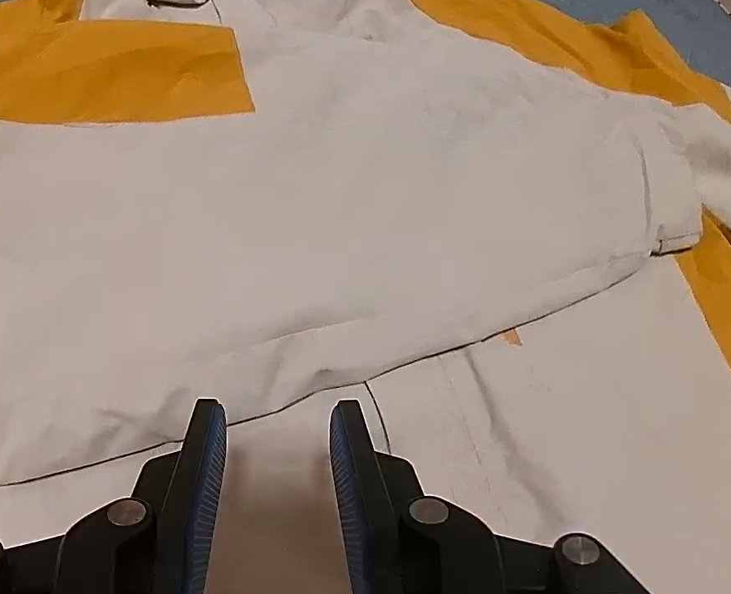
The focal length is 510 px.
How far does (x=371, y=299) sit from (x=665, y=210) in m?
0.219

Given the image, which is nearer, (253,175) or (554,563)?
(554,563)

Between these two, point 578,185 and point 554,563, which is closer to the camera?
point 554,563

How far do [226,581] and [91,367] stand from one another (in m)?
0.098

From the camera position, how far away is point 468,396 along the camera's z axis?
23.0 cm

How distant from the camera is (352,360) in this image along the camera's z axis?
212mm

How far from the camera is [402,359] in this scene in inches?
8.69

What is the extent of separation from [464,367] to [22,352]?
0.190 meters

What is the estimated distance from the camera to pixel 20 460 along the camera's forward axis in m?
0.155

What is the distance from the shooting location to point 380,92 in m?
0.272

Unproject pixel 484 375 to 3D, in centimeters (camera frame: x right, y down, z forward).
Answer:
(5.6, 3.6, 23.5)

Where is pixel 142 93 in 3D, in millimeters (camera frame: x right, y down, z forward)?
(-111, -104, 231)

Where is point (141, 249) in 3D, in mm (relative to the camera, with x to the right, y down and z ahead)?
(-93, -20, 201)

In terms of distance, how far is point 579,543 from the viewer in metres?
0.074

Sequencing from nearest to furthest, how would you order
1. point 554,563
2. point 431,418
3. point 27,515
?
point 554,563 → point 27,515 → point 431,418

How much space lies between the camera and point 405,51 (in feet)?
0.968

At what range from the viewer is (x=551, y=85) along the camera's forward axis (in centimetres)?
31.5

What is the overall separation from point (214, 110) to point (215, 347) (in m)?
0.124

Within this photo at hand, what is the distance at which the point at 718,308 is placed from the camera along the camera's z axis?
0.294 m

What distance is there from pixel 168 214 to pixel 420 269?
117 mm

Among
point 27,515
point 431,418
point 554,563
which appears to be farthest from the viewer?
point 431,418
